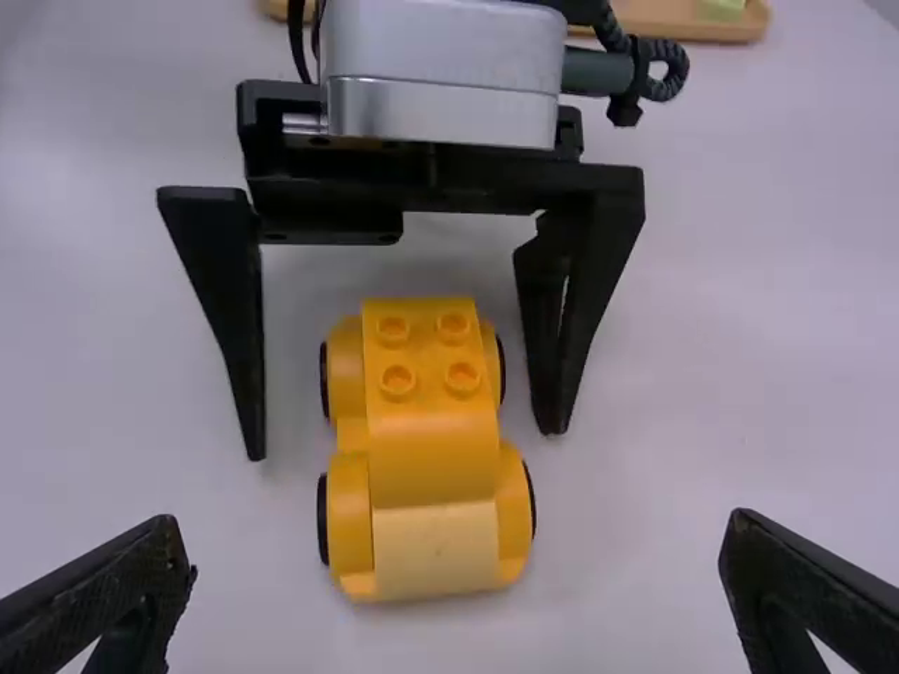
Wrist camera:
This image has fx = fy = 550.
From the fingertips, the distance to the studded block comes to 6.3 centimeters.
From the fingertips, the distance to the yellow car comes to 4.5 centimeters.
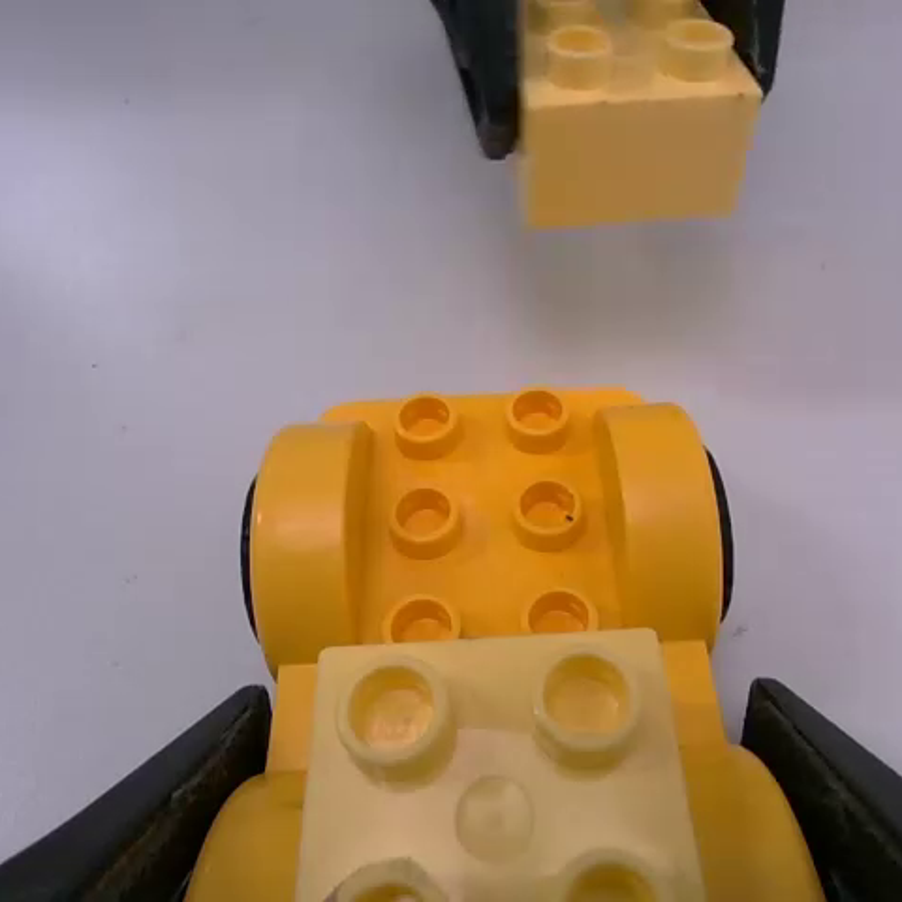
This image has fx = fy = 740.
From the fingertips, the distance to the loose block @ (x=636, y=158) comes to 7.8 centimeters.
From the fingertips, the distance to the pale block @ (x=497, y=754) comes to 3.2 centimeters.
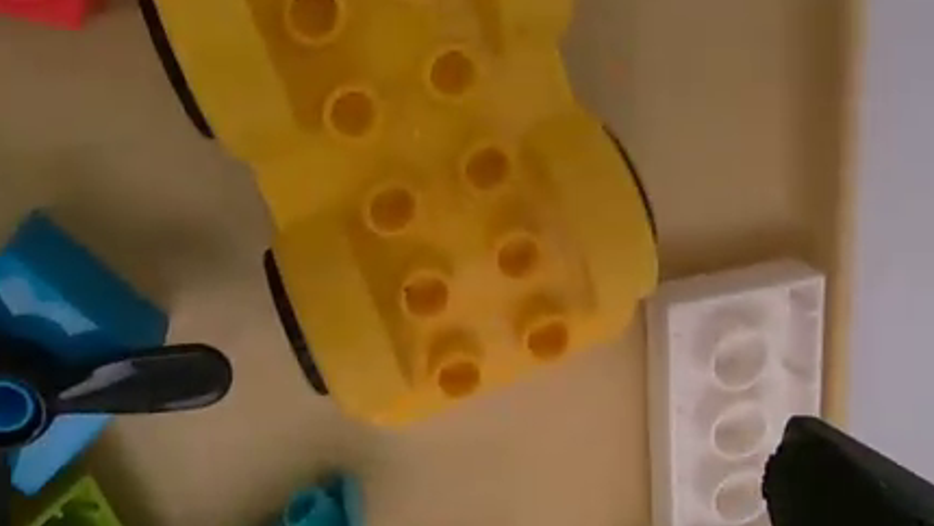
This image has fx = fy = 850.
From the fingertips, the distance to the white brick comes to 10.5 centimeters.
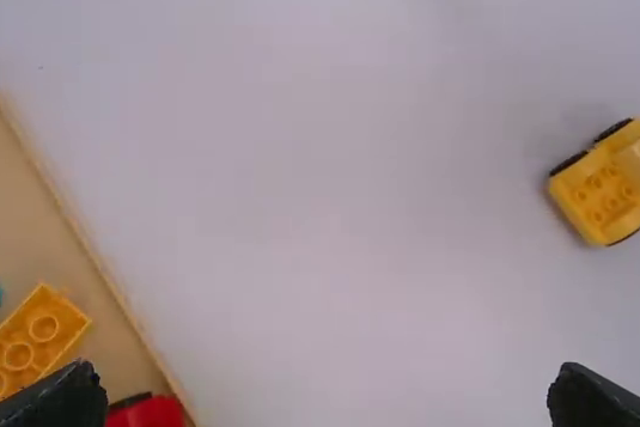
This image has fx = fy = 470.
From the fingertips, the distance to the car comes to 28.2 centimeters.
